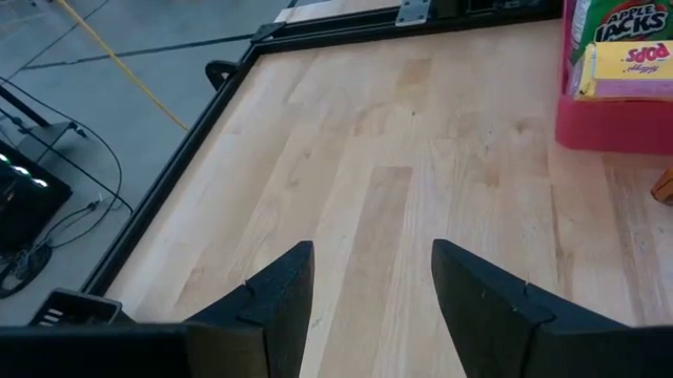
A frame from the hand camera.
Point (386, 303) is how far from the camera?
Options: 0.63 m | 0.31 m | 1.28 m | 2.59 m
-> 0.31 m
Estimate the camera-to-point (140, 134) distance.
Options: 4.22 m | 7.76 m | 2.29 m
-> 2.29 m
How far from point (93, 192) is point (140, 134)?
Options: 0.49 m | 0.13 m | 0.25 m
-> 0.49 m
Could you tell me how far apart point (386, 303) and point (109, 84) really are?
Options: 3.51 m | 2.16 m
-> 3.51 m
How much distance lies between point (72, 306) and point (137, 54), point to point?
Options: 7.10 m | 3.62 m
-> 3.62 m
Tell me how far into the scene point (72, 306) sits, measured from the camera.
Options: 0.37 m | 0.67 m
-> 0.37 m
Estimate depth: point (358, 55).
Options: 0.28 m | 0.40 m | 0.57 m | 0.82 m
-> 0.57 m
